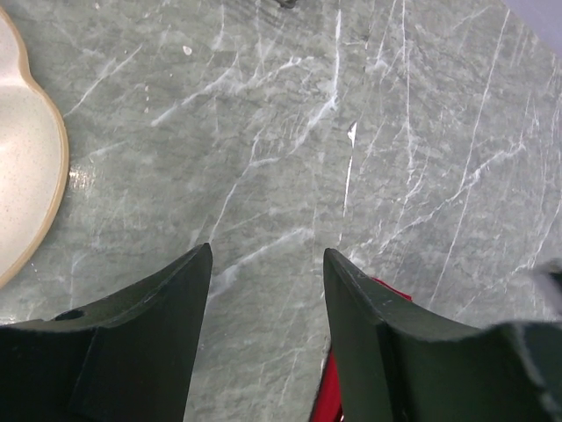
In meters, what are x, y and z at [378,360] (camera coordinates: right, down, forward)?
(0.019, 0.029, 0.067)

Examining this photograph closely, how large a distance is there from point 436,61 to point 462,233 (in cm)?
22.4

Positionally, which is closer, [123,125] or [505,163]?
[123,125]

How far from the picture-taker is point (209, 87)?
275mm

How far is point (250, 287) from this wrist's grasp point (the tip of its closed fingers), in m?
0.152

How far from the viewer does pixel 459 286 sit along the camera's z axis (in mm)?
451

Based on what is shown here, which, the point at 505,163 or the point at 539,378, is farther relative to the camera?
the point at 505,163

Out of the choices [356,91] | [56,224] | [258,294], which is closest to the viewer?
[56,224]

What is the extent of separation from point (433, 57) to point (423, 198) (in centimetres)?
17.7

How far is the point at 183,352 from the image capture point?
0.359 ft

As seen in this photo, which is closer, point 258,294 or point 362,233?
point 258,294

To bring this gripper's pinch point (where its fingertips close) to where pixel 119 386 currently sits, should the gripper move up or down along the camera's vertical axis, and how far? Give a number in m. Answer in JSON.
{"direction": "down", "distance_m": 0.017}

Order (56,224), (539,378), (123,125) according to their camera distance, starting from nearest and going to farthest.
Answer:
(539,378)
(56,224)
(123,125)

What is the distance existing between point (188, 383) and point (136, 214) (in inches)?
6.32

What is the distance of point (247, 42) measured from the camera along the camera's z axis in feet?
0.957

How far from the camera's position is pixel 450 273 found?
44.0cm

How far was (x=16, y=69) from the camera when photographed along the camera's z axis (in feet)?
0.598

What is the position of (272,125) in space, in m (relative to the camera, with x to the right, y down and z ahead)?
(-0.006, -0.078, 0.304)

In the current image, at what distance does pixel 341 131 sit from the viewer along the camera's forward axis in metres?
0.346

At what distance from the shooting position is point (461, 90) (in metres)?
0.454

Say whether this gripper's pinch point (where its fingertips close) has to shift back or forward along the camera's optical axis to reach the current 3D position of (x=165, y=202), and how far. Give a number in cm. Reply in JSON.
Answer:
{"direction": "forward", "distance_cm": 10.8}

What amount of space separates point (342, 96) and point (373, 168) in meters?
0.082

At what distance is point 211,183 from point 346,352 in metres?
0.201

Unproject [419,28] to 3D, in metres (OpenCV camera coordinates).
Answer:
(0.168, -0.222, 0.410)

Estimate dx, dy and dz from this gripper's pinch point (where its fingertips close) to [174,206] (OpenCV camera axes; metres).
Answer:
(-0.074, -0.023, 0.111)

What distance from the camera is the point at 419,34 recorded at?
1.345 ft

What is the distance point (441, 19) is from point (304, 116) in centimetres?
26.4
